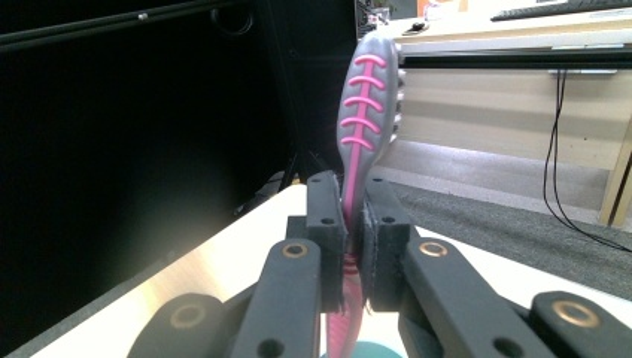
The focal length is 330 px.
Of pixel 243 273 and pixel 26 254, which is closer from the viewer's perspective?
pixel 243 273

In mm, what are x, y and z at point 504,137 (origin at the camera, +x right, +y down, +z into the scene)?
(792, -170, 1350)

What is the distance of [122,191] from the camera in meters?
1.190

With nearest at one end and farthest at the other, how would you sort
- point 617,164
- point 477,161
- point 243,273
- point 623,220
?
1. point 243,273
2. point 617,164
3. point 623,220
4. point 477,161

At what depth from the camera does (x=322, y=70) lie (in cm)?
141.4

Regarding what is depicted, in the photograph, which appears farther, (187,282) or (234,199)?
(234,199)

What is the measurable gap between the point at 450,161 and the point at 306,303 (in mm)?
2005

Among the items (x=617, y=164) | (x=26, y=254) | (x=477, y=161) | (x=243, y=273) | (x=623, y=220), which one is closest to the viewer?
(x=243, y=273)

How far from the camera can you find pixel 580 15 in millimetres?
1025

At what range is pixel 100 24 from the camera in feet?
3.374

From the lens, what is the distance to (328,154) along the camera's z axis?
1.644 meters

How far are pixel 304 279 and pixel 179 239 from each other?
1456mm

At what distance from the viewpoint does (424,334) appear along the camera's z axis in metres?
0.067

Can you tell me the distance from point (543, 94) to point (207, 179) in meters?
1.357

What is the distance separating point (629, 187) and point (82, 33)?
1.920 metres

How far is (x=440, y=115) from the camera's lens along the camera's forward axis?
1501 millimetres

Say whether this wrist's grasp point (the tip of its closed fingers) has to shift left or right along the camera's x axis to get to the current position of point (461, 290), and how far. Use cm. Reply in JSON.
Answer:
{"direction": "right", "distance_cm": 1.7}

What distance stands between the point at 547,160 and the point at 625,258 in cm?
41.5

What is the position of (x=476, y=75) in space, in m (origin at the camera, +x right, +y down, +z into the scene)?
(0.650, -0.417, 1.303)

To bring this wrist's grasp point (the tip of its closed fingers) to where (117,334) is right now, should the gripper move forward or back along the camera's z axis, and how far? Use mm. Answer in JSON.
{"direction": "forward", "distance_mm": 308}

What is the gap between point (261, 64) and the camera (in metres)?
1.489

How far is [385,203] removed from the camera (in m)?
0.086

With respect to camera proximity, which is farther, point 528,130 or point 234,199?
point 234,199

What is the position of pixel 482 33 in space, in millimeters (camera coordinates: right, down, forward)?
(591, -513, 1140)

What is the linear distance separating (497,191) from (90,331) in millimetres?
1647

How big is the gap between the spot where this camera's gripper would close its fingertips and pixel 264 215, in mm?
496

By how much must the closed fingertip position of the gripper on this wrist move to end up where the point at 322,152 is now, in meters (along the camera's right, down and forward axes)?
(0.028, -0.136, 1.531)
